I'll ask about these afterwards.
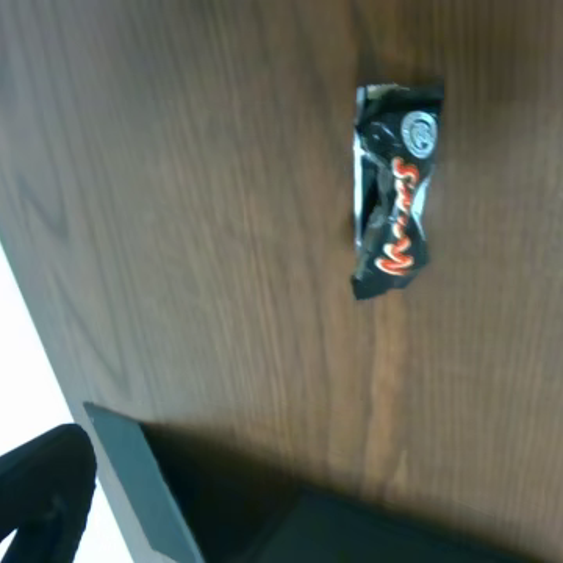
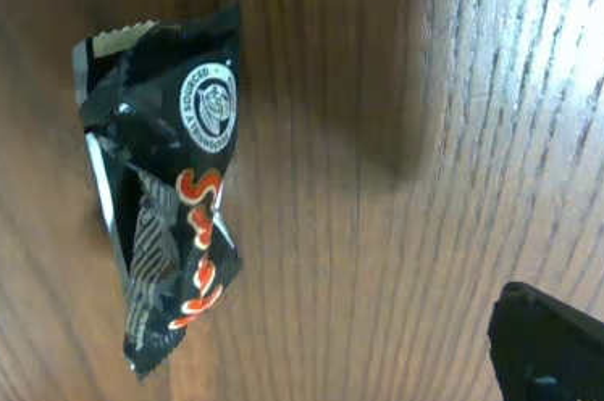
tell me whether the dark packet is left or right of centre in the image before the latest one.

right

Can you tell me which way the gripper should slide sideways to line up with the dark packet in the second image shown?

left

